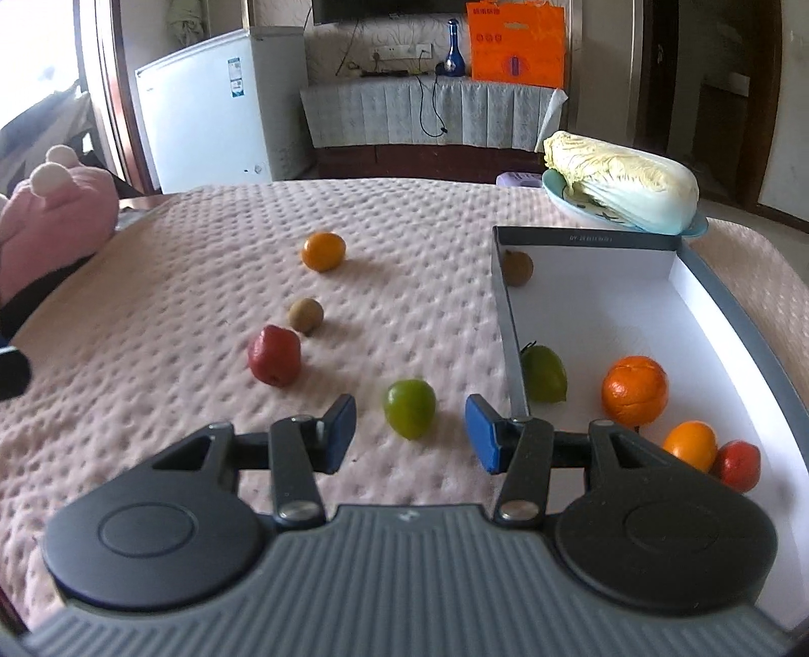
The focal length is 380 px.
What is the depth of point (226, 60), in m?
1.27
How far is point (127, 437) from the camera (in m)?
0.18
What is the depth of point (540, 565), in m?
0.04
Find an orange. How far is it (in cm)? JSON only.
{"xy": [636, 384], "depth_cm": 16.0}
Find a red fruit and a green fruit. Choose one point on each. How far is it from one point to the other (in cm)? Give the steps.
Red fruit: at (273, 352), depth ≈ 20.6 cm
Green fruit: at (408, 400), depth ≈ 18.0 cm
Gap across the image ≈ 8.0 cm
Depth gap = 20.6 - 18.0 = 2.6 cm
Distance = sqrt(gap across the image^2 + depth gap^2) = sqrt(8.0^2 + 2.6^2) = 8.4 cm
